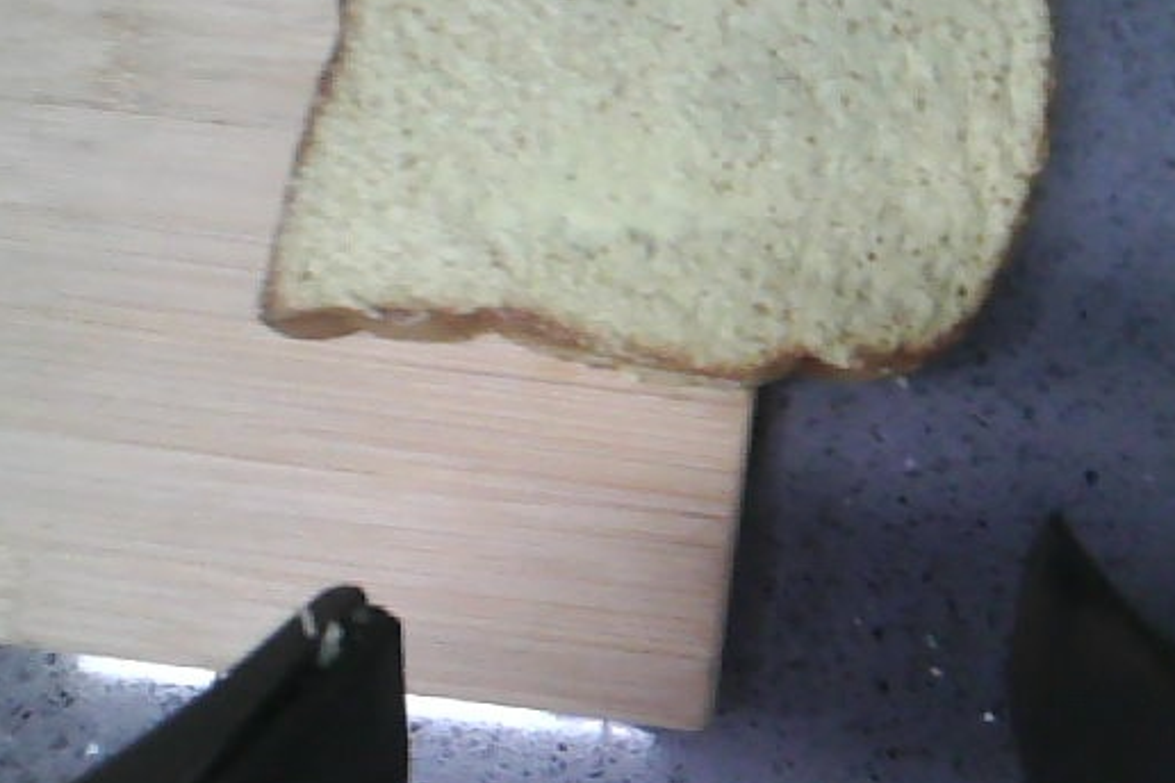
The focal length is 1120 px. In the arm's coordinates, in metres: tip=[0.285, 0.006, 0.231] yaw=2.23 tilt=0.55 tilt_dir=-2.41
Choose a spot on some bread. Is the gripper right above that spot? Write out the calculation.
Bread: at (677, 101)
Where the gripper would land: (727, 615)
Gap right in the image: about -0.007 m
Gap up in the image: about 0.099 m
Image right, in the arm's axes = (cos(yaw), sin(yaw)) = (cos(2.23), sin(2.23)) = (-0.612, 0.790)
Image up, in the arm's axes = (-sin(yaw), cos(yaw)) = (-0.790, -0.612)
Move = gap right * image right + gap up * image up = -0.007 * (-0.612, 0.790) + 0.099 * (-0.790, -0.612) = (-0.074, -0.066) m
New position = tip + move = (0.285, 0.006) + (-0.074, -0.066) = (0.211, -0.060) m
Length of the move = sqrt((-0.074)^2 + (-0.066)^2) = 0.099 m
Lined up (within 0.02 m)? 0.099 >= 0.02, so no
